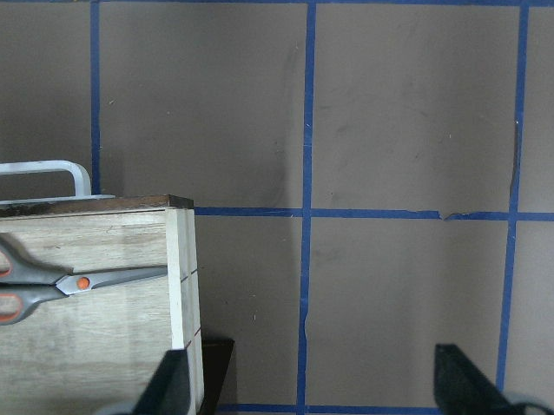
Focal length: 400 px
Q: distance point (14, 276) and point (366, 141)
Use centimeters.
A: About 37.1 cm
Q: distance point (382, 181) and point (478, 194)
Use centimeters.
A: About 11.2 cm
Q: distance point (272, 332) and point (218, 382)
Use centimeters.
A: About 11.2 cm
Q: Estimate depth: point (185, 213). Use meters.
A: About 0.333 m
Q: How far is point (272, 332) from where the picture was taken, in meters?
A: About 0.479 m
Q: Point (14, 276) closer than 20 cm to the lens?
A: No
